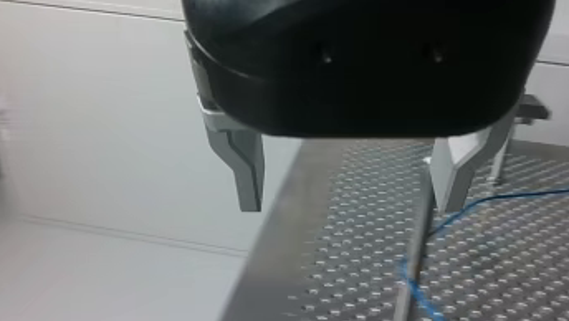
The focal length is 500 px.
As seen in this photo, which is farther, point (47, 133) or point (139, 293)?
point (47, 133)

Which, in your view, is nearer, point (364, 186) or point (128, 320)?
point (364, 186)

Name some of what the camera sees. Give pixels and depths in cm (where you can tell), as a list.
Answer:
- upright post (417,240): 30.6 cm
- desk (536,290): 42.6 cm
- blue cable (553,191)

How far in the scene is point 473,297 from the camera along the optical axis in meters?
0.41

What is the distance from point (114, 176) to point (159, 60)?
16.17 inches

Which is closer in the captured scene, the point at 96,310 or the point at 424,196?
the point at 424,196

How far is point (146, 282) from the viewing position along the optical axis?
1438 millimetres

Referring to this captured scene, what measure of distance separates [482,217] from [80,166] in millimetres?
1299

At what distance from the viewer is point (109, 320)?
1.30m

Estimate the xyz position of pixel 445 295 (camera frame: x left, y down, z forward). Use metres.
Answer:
(-0.136, 0.113, 0.414)

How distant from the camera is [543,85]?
1126 millimetres

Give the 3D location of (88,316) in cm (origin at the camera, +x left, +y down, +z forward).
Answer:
(49.9, 40.0, 130.8)

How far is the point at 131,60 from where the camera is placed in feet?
4.40

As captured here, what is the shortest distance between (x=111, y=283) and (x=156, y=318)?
0.20 m

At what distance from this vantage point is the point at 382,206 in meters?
0.54

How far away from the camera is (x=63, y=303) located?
1347 millimetres

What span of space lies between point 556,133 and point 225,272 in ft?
3.17

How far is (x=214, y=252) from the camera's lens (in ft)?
5.15
